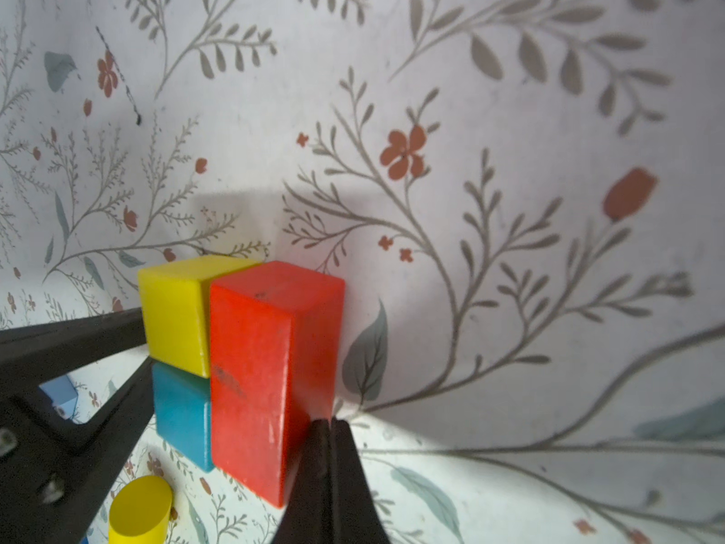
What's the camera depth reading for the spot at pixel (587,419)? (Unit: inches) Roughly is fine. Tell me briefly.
The estimated depth of the spot at pixel (587,419) from the camera is 3 in.
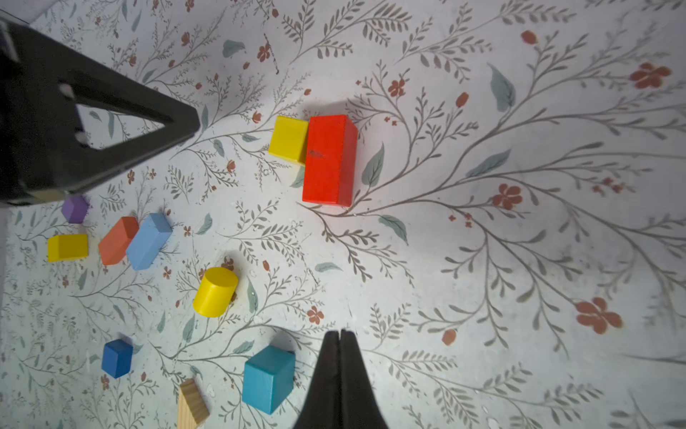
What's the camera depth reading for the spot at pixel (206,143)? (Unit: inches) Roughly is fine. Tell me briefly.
The estimated depth of the spot at pixel (206,143) from the camera is 10 in.
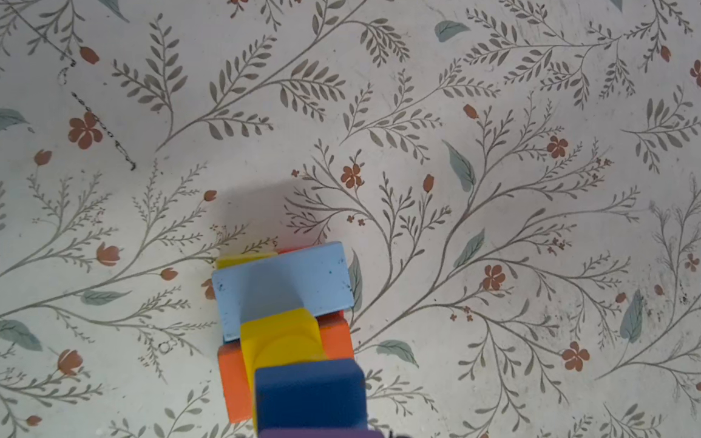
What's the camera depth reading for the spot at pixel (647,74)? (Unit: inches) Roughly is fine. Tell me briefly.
The estimated depth of the spot at pixel (647,74) from the camera is 12 in.
